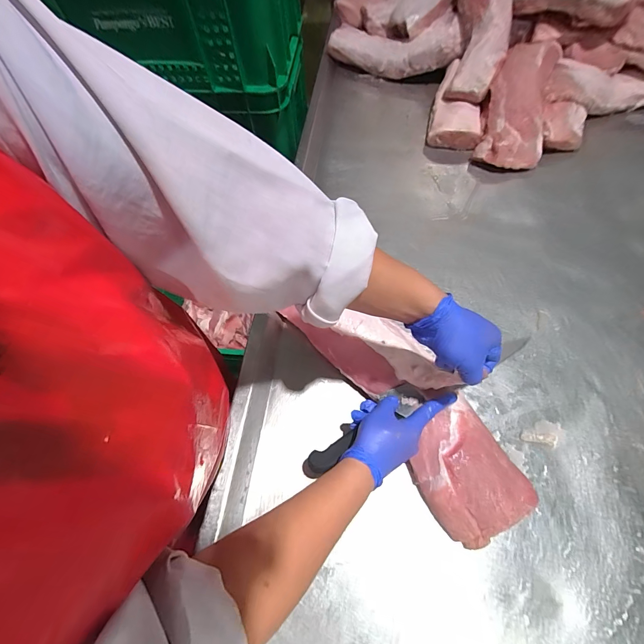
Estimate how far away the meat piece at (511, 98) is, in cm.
79.6
